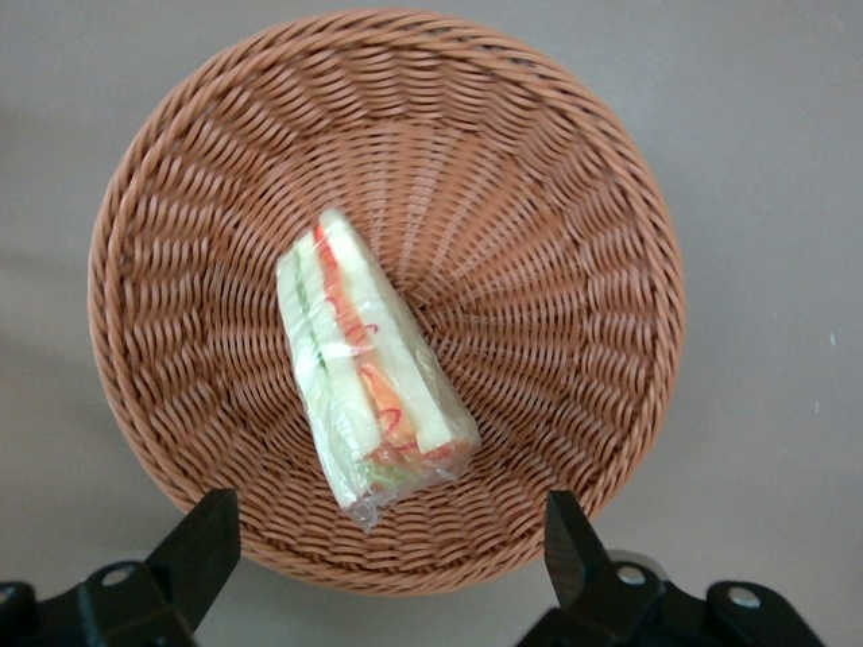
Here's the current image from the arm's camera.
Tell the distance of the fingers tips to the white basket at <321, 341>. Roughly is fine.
No white basket visible.
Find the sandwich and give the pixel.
<368, 379>
